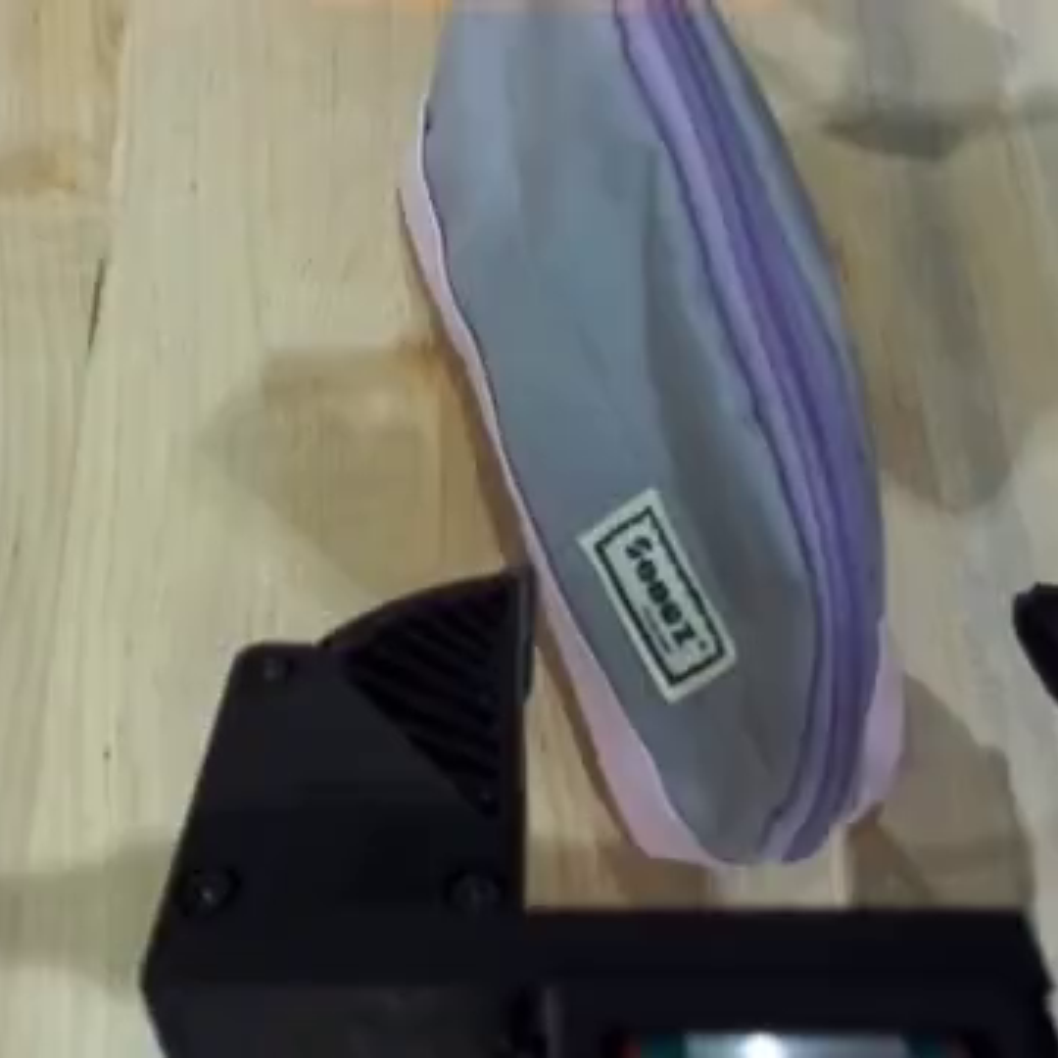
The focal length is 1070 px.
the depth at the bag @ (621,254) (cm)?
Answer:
21.5
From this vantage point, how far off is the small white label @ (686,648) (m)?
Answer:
0.204
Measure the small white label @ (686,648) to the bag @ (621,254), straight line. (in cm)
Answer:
8.0
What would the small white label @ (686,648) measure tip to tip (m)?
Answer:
0.038
